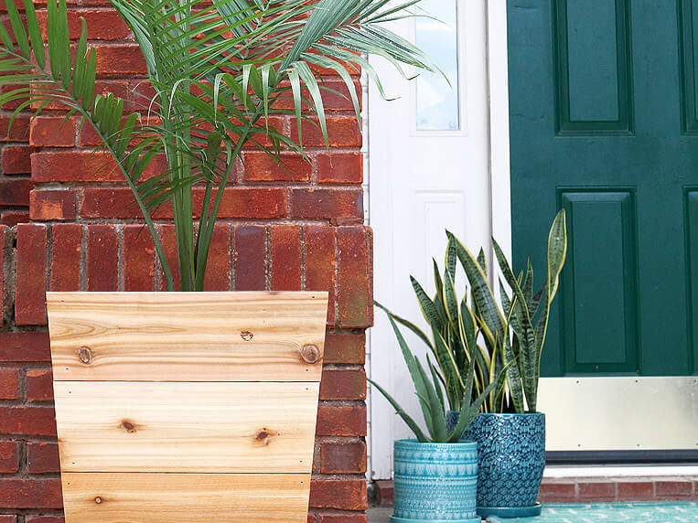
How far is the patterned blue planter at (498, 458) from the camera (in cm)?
311.3
